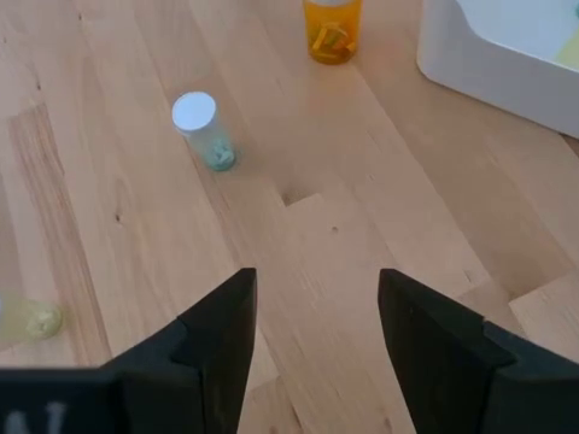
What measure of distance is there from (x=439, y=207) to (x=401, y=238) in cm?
3.3

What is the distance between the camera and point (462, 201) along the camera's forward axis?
0.842 feet

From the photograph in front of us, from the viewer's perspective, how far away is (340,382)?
0.23 m

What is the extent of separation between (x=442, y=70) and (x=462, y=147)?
0.182 ft

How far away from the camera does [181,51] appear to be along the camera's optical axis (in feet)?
1.05

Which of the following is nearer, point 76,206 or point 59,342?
point 59,342

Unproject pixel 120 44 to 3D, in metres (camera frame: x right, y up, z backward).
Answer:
(-0.145, 0.148, -0.331)

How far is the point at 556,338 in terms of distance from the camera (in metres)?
0.23

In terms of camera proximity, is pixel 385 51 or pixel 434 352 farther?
pixel 385 51

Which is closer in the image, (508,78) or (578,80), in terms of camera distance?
(578,80)

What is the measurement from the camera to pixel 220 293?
87 millimetres

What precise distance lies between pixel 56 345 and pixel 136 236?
0.285ft

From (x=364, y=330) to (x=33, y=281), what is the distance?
229 millimetres

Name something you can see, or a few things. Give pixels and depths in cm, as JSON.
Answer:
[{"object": "yellowish bottle", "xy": [0, 316], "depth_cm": 20.7}]

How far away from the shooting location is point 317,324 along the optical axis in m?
0.24

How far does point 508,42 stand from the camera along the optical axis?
0.29 metres

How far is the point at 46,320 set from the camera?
249 millimetres

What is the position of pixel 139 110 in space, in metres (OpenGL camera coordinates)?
(-0.118, 0.084, -0.306)
